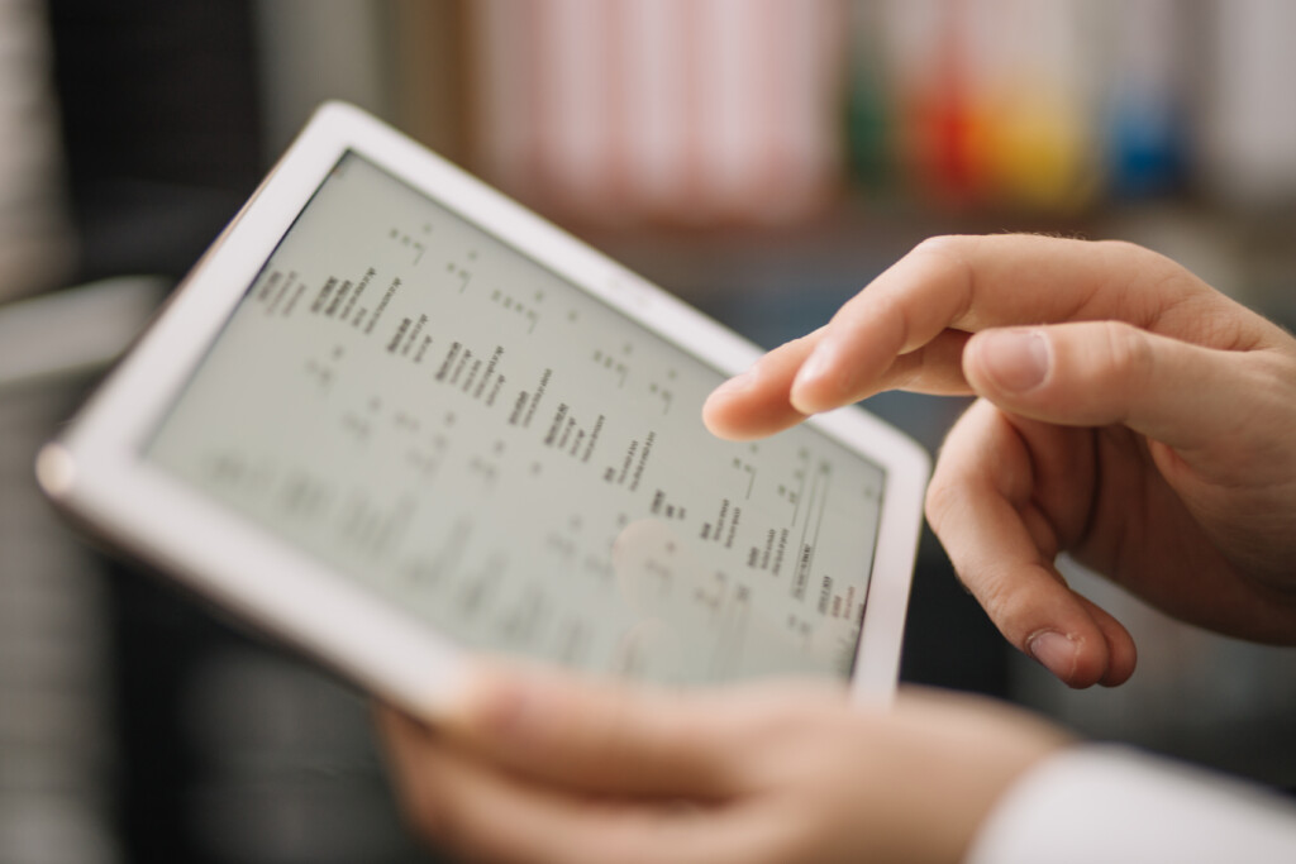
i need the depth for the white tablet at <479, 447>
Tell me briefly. The depth at the white tablet at <479, 447> is 28.1 cm.
